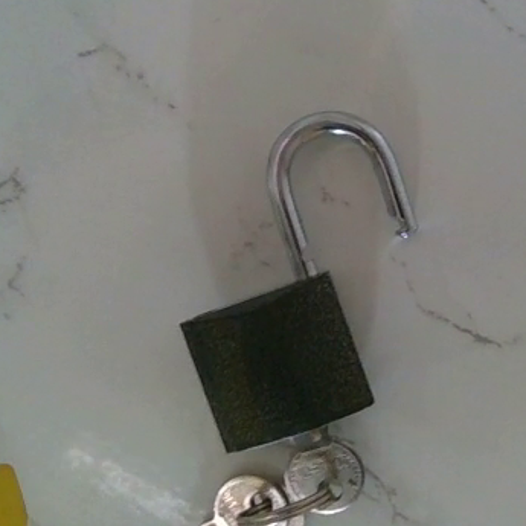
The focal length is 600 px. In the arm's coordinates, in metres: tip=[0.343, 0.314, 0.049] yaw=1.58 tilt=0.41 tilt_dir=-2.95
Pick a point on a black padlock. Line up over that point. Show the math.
Black padlock: at (281, 362)
Spot straight below the gripper: (331, 435)
Error right in the image: about -0.010 m
Error up in the image: about 0.017 m
Image right, in the arm's axes = (cos(yaw), sin(yaw)) = (cos(1.58), sin(1.58)) = (-0.009, 1.000)
Image up, in the arm's axes = (-sin(yaw), cos(yaw)) = (-1.000, -0.009)
Move = error right * image right + error up * image up = -0.010 * (-0.009, 1.000) + 0.017 * (-1.000, -0.009) = (-0.017, -0.010) m
Target = tip + move = (0.343, 0.314) + (-0.017, -0.010) = (0.326, 0.304) m
Length of the move = sqrt((-0.017)^2 + (-0.010)^2) = 0.01972 m
Already lined up (within 0.02 m)? 0.01972 < 0.02, so yes
